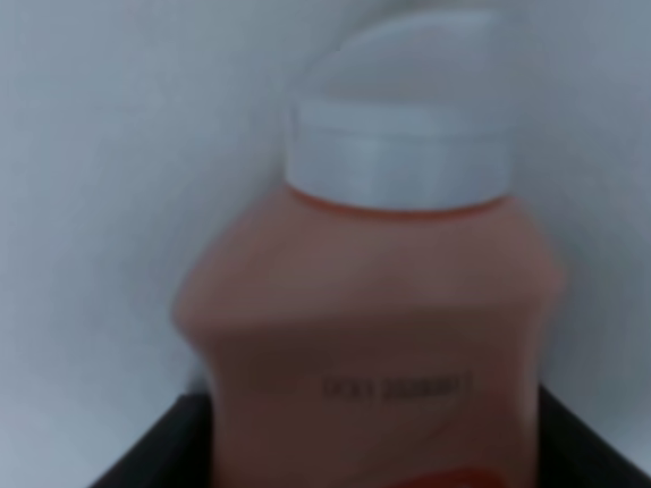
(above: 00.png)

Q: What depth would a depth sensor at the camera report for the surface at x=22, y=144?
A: 11.6 cm
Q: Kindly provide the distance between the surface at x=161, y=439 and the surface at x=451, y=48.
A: 7.6 cm
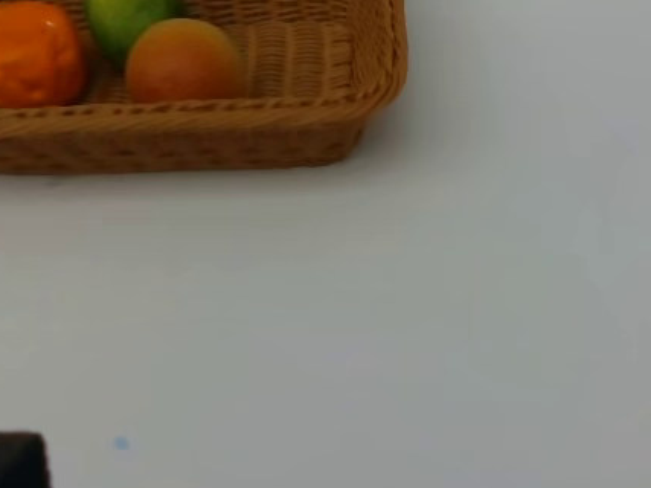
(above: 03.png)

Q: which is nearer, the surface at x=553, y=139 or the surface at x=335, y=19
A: the surface at x=553, y=139
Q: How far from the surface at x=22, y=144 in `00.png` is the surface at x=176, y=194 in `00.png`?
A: 2.6 cm
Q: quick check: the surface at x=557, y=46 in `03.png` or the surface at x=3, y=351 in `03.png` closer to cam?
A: the surface at x=3, y=351 in `03.png`
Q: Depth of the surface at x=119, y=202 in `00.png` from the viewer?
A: 11.9 cm
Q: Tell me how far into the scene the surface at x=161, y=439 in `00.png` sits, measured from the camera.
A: 10.9 cm
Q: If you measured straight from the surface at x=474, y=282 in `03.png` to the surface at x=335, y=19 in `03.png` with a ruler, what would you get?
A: 24.4 cm
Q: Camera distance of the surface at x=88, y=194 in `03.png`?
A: 54.7 cm
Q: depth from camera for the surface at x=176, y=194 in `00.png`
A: 11.8 cm
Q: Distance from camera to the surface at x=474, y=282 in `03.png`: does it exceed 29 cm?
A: yes
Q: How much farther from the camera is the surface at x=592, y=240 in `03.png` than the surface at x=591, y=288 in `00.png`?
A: 37.9 cm
